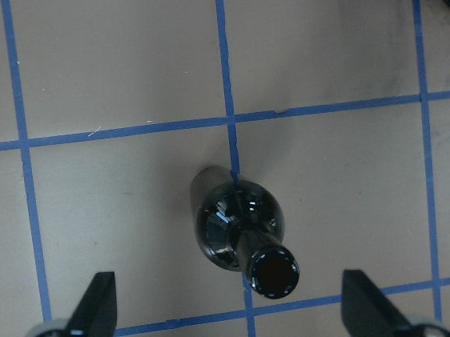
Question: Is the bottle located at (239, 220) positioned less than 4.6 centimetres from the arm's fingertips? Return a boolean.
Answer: False

